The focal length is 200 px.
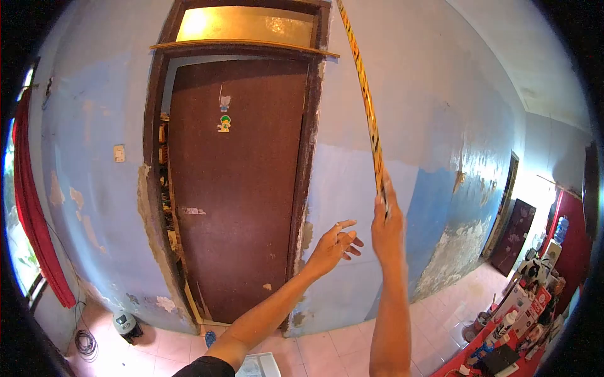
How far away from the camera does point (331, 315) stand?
1330 millimetres

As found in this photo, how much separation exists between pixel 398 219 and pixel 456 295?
273.8 centimetres

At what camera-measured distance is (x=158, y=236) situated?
798mm

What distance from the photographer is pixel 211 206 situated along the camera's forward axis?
1.030 m

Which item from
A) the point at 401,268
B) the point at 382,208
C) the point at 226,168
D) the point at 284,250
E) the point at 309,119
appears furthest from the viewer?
the point at 284,250

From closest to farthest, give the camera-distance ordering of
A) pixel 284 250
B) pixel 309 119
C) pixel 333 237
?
pixel 333 237 → pixel 309 119 → pixel 284 250

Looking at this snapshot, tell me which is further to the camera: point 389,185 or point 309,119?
point 309,119

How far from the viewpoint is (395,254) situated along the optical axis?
28.6cm

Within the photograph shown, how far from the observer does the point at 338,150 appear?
90.7 centimetres

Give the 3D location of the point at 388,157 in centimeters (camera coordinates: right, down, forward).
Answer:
(45.0, -16.9, 92.2)

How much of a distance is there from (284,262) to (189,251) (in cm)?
65.3

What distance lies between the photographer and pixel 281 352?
45.04 inches

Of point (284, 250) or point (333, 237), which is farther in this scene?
point (284, 250)

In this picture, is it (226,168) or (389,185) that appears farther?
(226,168)

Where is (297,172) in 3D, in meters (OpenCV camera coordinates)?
(-0.017, -0.090, 0.953)

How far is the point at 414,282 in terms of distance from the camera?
57.07 inches

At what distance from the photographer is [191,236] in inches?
42.56

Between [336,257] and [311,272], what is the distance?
57 millimetres

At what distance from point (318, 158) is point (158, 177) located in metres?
0.797

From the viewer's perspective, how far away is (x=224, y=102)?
32.79 inches

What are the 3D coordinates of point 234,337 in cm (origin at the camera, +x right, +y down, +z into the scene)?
(-13.3, 29.2, 28.5)

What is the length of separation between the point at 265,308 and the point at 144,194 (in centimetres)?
84.1

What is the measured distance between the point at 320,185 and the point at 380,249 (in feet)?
2.131
